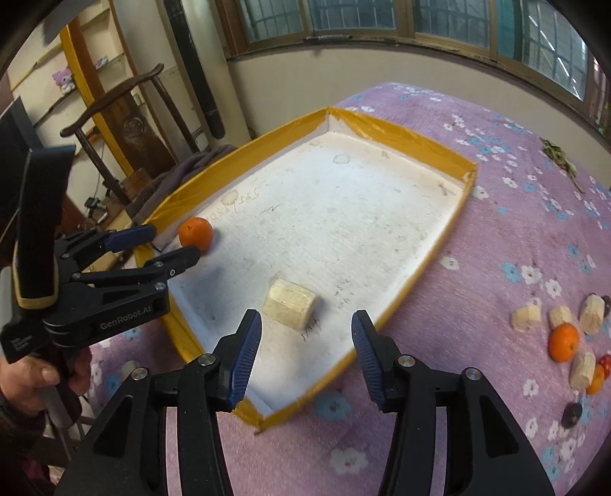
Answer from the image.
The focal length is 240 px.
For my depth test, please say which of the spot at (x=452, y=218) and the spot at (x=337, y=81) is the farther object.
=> spot at (x=337, y=81)
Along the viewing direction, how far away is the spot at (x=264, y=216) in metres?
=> 0.238
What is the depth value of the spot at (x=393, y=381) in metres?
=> 0.070
